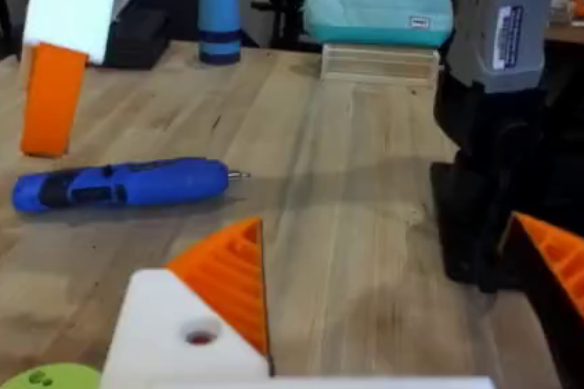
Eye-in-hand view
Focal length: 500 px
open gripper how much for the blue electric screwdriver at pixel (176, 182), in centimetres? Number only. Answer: 4.2
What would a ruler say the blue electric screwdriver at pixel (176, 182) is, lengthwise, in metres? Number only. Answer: 0.232
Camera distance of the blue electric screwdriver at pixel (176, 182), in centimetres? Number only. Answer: 48.8
